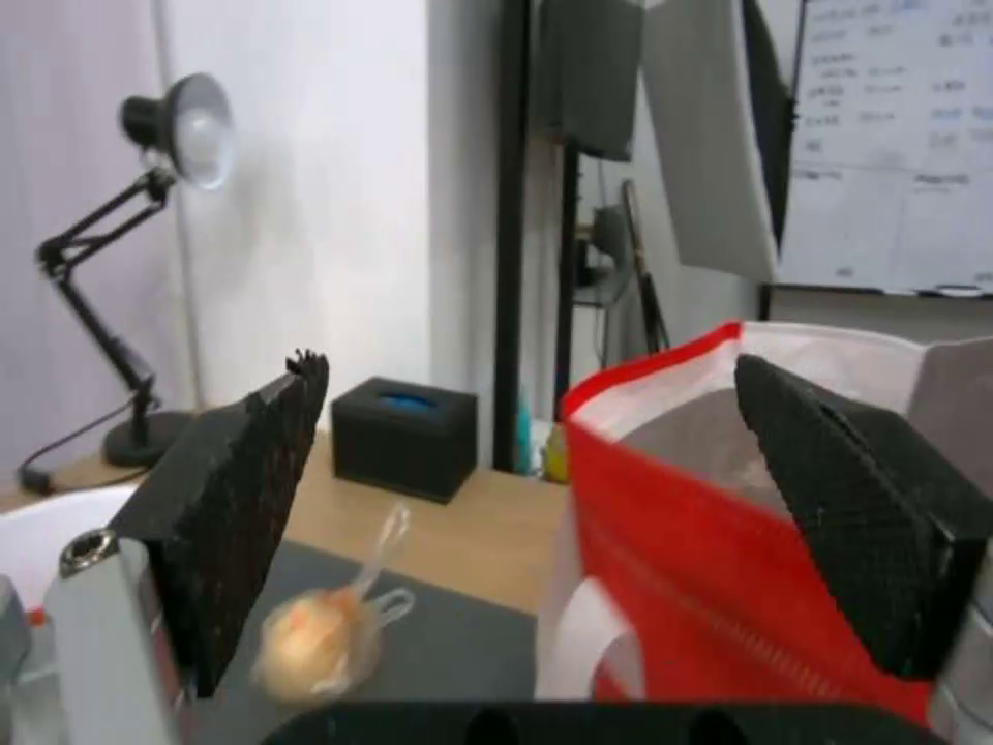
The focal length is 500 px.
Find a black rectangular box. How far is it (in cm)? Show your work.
Position in the image: (409, 436)
Endpoints: (331, 426), (477, 452)
Span in pixels = √((477 − 331)² + (452 − 426)²) = 148 px
True span ≈ 22.8 cm
Distance from the camera = focal length × true span ÷ span in pixels = 500 × 22.8 ÷ 148 = 77.0 cm
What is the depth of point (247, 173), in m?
0.906
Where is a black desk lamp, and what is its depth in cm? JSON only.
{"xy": [177, 123], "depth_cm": 69.5}
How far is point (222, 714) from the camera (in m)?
0.449
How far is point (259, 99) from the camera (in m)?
0.869
